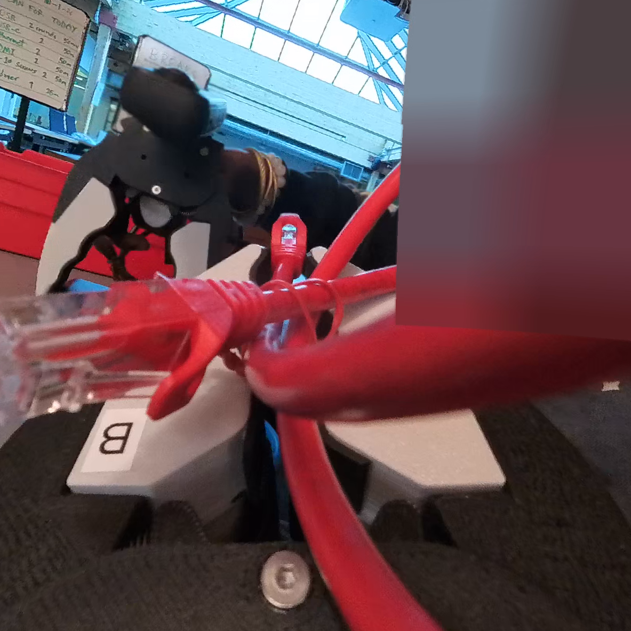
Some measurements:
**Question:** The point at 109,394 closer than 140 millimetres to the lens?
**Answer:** yes

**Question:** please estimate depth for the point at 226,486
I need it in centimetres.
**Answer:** ~7.2 centimetres

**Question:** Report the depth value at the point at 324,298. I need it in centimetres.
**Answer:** ~9.6 centimetres

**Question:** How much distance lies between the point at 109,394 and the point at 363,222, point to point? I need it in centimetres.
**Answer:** ~8.2 centimetres

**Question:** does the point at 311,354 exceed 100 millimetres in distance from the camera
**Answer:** no

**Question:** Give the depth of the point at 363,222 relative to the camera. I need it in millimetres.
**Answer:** ~120 millimetres

